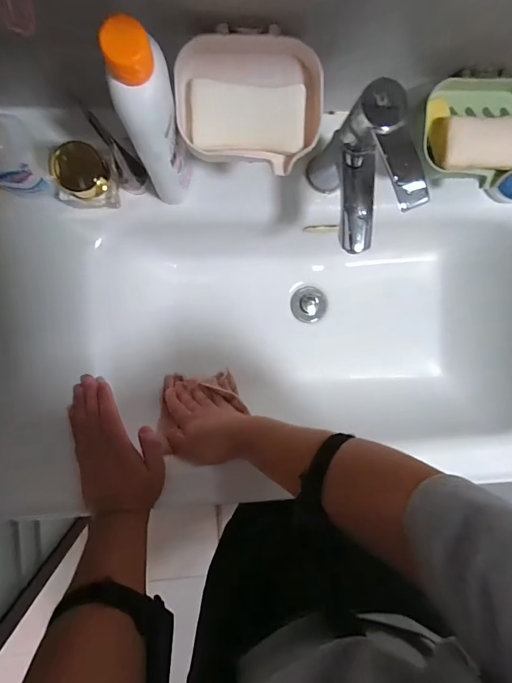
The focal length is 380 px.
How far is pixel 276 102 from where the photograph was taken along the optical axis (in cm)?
34.2

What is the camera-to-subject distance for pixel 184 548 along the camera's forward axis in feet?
3.99

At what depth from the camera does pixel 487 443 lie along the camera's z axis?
613 millimetres

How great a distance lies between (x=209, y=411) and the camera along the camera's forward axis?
1.866 feet

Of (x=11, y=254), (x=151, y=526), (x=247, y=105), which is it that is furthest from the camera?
(x=151, y=526)

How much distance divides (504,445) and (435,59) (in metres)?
0.54

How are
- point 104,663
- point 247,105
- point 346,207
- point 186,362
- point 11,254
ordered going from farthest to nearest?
point 186,362 → point 11,254 → point 346,207 → point 247,105 → point 104,663

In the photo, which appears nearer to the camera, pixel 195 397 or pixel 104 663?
pixel 104 663

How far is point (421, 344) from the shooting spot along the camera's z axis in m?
0.68

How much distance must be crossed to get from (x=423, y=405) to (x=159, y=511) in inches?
35.49

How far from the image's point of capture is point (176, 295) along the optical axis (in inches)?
24.43

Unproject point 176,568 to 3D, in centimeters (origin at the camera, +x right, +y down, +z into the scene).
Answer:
(-24.7, 70.9, 118.9)

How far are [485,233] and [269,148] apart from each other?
16.04 inches

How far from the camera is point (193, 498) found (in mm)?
1263

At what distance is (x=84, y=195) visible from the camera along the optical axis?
0.45 metres

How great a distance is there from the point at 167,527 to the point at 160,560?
9.4 centimetres

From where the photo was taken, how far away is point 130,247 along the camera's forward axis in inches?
20.87

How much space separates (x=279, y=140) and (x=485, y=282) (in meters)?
0.43

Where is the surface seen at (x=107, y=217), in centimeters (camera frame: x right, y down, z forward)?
(-18.8, -15.8, 48.2)

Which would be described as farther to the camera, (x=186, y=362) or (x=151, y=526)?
(x=151, y=526)

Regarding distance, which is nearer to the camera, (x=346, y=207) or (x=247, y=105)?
(x=247, y=105)

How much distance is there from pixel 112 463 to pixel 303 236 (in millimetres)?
460

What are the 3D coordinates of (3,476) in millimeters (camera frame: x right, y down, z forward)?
(-390, 208, 586)
